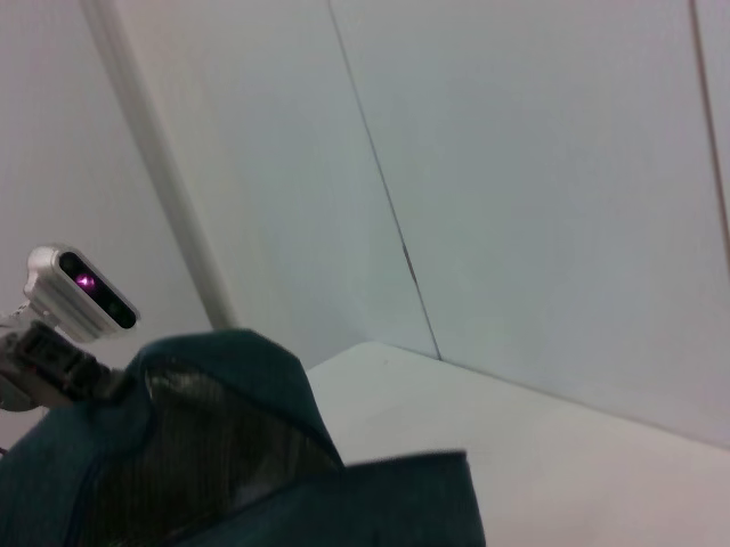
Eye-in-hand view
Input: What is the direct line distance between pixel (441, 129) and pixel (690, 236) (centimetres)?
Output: 23.4 cm
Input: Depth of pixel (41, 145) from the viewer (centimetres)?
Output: 123.7 cm
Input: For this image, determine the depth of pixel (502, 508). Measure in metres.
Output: 0.565 m
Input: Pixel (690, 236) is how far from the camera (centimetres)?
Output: 48.1 cm
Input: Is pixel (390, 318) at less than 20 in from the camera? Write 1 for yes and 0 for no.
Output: 0
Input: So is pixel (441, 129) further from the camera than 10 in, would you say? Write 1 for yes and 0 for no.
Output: 1
